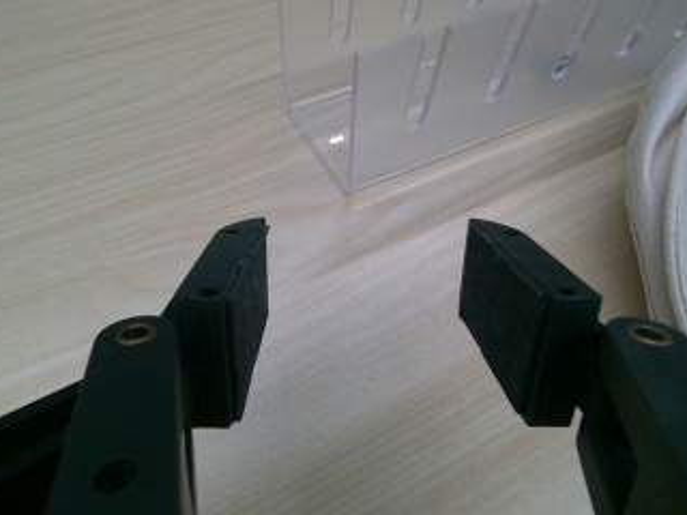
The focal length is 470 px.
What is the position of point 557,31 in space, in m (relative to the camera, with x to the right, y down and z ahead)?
(0.083, -0.088, 0.180)

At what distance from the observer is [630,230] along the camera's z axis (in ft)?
0.64

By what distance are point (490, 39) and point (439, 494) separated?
15.3cm

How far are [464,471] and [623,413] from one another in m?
0.09

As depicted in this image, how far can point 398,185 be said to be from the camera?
0.673ft

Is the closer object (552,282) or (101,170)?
(552,282)

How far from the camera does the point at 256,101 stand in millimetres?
232

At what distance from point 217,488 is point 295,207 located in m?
0.11

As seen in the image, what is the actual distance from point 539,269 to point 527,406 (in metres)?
0.03

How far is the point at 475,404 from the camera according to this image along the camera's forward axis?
154mm

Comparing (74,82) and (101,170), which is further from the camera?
(74,82)

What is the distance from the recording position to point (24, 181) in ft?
0.65

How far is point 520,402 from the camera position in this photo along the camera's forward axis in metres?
0.09

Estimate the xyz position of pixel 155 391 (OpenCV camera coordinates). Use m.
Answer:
(-0.025, 0.018, 0.061)

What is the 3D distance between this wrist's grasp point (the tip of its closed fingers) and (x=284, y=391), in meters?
0.07

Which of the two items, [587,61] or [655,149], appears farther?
[587,61]

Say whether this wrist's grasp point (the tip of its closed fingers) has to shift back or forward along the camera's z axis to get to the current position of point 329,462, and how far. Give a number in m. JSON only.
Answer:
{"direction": "forward", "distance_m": 0.031}

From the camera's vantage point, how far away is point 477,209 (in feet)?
0.66

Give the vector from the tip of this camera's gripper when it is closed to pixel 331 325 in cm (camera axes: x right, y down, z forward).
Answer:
(-1.3, 2.2, 5.6)

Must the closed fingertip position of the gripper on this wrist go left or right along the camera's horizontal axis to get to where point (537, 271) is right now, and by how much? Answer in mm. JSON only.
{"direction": "right", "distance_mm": 27}

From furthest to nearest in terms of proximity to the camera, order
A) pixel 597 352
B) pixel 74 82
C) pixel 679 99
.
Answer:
pixel 74 82, pixel 679 99, pixel 597 352

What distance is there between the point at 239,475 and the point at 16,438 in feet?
0.28

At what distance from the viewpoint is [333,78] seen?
0.23 meters

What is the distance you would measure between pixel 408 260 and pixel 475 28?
0.09 metres

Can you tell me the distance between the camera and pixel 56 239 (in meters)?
0.18

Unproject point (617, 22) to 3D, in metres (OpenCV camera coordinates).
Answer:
(0.114, -0.098, 0.194)

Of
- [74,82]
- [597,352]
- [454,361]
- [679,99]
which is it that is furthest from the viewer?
[74,82]
